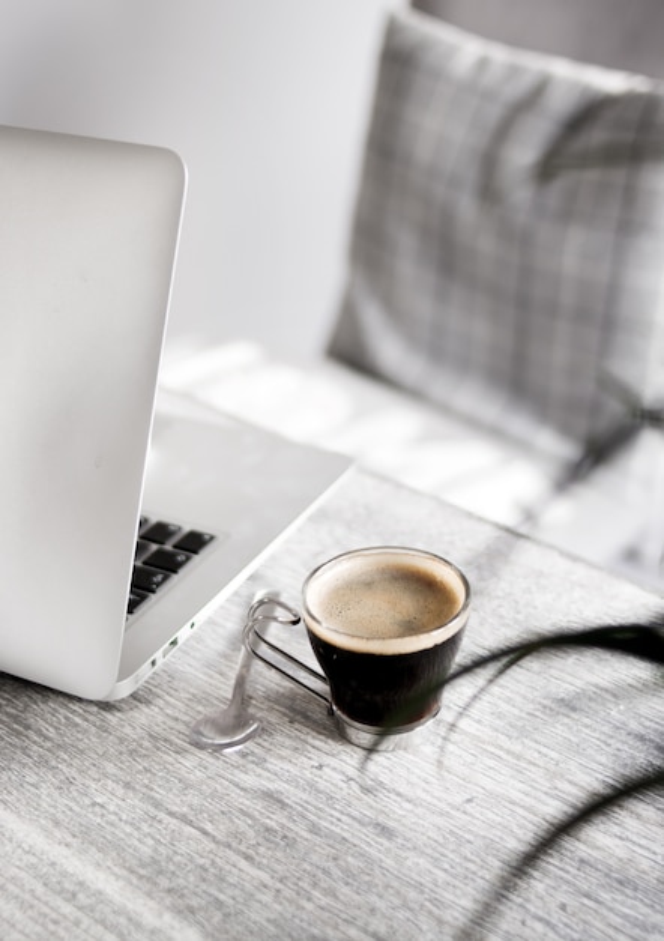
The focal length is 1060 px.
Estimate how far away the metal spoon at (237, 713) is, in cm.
57.9
